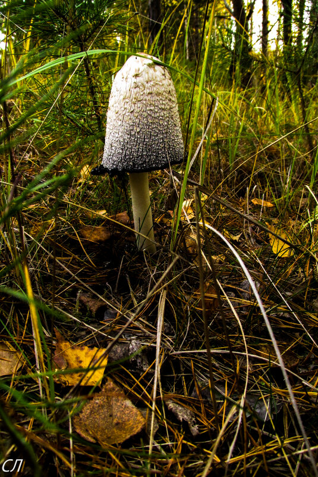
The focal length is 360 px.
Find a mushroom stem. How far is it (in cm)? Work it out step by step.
Pixel: (142, 210)
Opposite edges: (137, 172), (150, 252)
Apparent span = sqrt((150 - 137)^2 + (252 - 172)^2) = 81 px
Physical span: about 7.5 cm
Depth = focal length * physical span / apparent span = 360 * 7.5 / 81 = 33.3 cm
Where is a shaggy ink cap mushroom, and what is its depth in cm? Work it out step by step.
Pixel: (142, 133)
Opposite edges: (140, 248), (145, 55)
Apparent span = sqrt((145 - 140)^2 + (248 - 55)^2) = 193 px
Physical span: about 14.7 cm
Depth = focal length * physical span / apparent span = 360 * 14.7 / 193 = 27.4 cm
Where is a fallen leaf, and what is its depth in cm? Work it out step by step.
Pixel: (109, 417)
Opposite edges: (74, 426), (138, 410)
Apparent span = sqrt((138 - 74)^2 + (426 - 410)^2) = 66 px
Physical span: about 3.6 cm
Depth = focal length * physical span / apparent span = 360 * 3.6 / 66 = 19.6 cm
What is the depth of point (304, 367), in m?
0.238
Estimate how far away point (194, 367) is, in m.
0.235
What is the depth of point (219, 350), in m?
0.239
